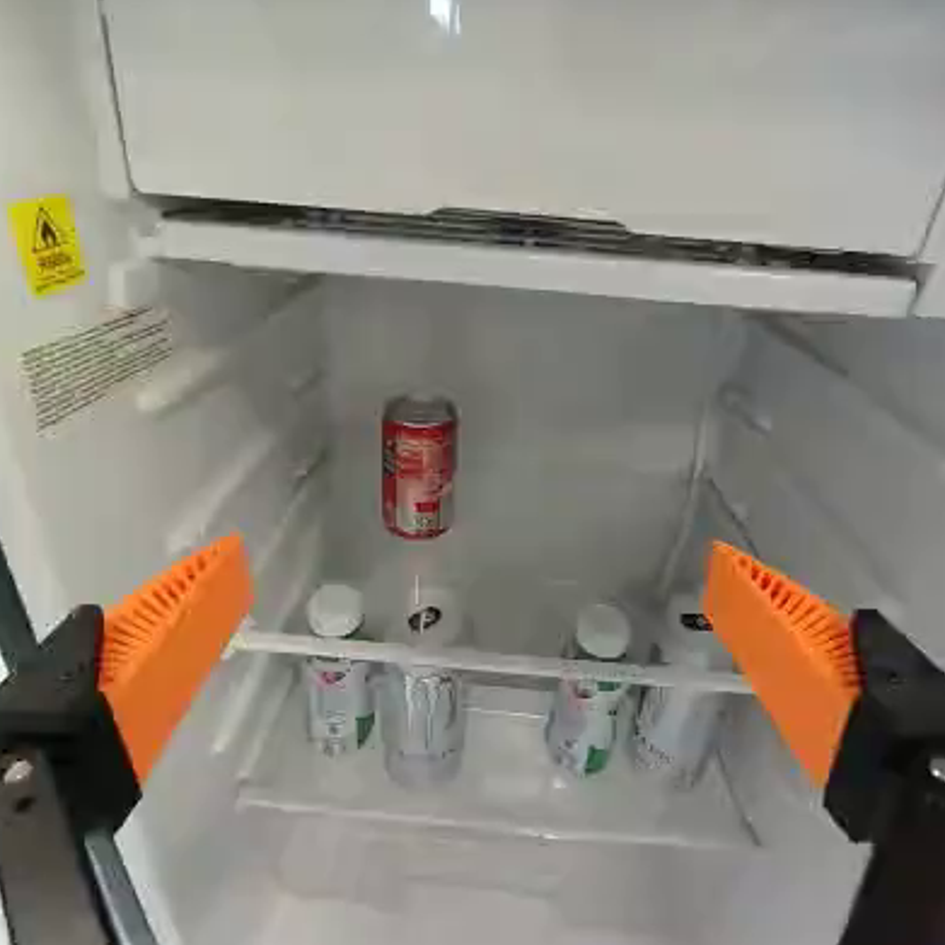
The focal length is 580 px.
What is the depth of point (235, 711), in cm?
42.5
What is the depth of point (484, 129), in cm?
22.2
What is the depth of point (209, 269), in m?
0.324
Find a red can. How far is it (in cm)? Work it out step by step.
Position in the image: (419, 465)
Edges: (420, 397), (420, 540)
Size in the image = 540 - 397 = 143 px
True size ~ 11.2 cm
Distance from the camera = focal length * true size / size in the image = 580 * 11.2 / 143 = 45.4 cm
